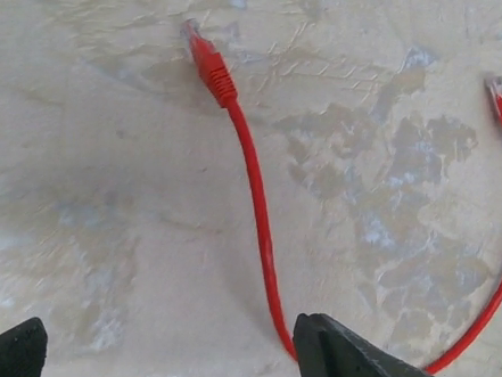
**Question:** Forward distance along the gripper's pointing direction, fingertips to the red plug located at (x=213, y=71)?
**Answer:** approx. 13.2 centimeters

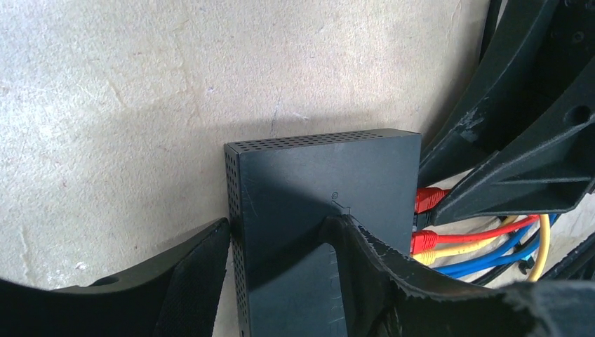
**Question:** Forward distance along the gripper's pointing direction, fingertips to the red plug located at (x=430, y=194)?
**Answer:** approx. 3.0 centimeters

